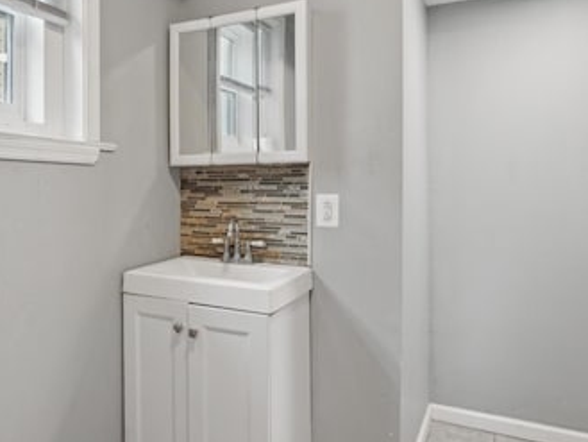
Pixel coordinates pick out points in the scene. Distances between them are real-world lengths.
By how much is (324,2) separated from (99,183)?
118 centimetres

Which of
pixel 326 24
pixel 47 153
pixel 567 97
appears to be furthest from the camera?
pixel 567 97

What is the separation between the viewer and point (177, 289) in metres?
1.81

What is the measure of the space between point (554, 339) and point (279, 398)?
160cm

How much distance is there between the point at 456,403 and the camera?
9.49 feet

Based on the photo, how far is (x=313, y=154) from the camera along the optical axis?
209 centimetres

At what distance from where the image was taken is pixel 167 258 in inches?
87.9

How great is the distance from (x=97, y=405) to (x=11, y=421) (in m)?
0.38

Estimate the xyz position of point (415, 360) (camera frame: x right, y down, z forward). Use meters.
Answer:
(0.53, 0.62, 2.40)

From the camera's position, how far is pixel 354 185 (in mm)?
2043

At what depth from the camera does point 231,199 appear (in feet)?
7.38

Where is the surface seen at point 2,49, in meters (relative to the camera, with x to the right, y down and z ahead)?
(-1.00, -0.59, 1.52)

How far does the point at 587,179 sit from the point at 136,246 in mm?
2165

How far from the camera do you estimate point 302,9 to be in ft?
6.53

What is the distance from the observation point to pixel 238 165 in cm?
219

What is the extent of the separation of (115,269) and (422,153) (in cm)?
164

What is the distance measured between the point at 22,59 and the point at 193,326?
1137 mm

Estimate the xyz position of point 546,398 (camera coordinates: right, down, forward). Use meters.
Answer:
(1.22, 0.86, 2.73)

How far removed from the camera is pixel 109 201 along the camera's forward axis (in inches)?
72.9

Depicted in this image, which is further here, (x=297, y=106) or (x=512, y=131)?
(x=512, y=131)

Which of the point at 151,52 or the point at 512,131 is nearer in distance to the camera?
the point at 151,52

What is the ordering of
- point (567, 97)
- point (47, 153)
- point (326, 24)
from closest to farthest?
point (47, 153)
point (326, 24)
point (567, 97)

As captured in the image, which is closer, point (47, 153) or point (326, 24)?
point (47, 153)
